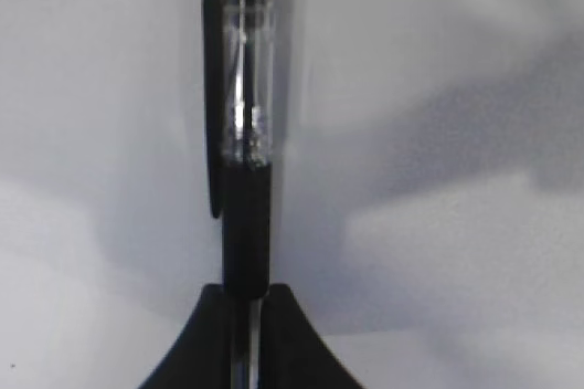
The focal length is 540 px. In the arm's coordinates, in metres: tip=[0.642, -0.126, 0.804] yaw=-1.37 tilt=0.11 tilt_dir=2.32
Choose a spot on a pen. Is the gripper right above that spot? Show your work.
Pen: at (248, 154)
Spot straight below the gripper: (244, 290)
Error right in the image ~ 0.000 m
Error up in the image ~ 0.037 m
Image right, in the arm's axes = (cos(yaw), sin(yaw)) = (cos(-1.37), sin(-1.37)) = (0.199, -0.980)
Image up, in the arm's axes = (-sin(yaw), cos(yaw)) = (0.980, 0.199)
Move = error right * image right + error up * image up = 0.000 * (0.199, -0.980) + 0.037 * (0.980, 0.199) = (0.036, 0.007) m
Target = tip + move = (0.642, -0.126) + (0.036, 0.007) = (0.678, -0.119) m
Distance to move = sqrt(0.036**2 + 0.007**2) = 0.037 m
Lined up (within 0.02 m)? 0.037 >= 0.02, so no
